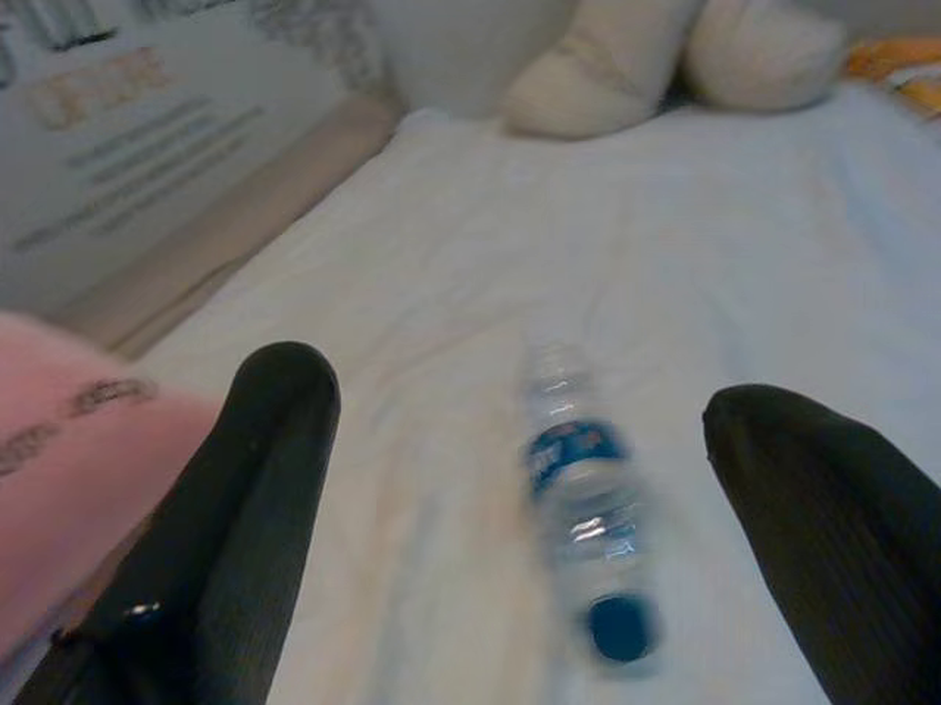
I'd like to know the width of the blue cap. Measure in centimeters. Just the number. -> 2.5
